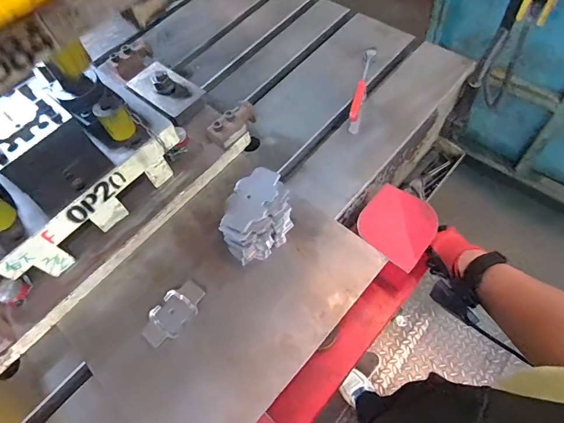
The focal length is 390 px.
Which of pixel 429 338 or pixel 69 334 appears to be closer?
pixel 69 334

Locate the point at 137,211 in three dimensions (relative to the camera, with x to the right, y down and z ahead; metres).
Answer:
(-0.251, -0.001, 0.669)

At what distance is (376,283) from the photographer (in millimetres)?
691

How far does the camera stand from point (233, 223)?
564 mm

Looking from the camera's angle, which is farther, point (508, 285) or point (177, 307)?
point (177, 307)

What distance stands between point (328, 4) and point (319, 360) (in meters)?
0.823

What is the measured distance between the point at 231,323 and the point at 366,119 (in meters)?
0.450

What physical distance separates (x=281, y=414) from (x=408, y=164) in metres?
0.551

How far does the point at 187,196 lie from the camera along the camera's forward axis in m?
0.688

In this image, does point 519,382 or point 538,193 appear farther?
point 538,193

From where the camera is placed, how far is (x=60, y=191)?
0.574 metres

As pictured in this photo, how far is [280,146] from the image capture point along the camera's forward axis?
75.8cm

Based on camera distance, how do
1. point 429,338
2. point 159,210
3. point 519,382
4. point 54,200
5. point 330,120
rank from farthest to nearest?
point 429,338 > point 330,120 > point 159,210 > point 54,200 > point 519,382

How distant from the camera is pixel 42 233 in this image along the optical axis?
1.818ft

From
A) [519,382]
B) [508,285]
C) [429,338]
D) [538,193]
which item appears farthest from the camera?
[538,193]

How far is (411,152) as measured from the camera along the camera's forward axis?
0.809 metres

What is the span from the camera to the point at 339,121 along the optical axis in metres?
0.745

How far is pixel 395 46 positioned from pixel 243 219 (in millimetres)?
668

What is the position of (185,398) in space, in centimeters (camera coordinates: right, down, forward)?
(-13.7, 26.5, 54.6)

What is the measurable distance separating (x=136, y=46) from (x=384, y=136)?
580 mm

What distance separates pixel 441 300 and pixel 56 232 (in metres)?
0.577

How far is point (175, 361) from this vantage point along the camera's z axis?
567mm

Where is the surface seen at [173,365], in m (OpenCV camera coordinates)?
(-0.159, 0.226, 0.565)
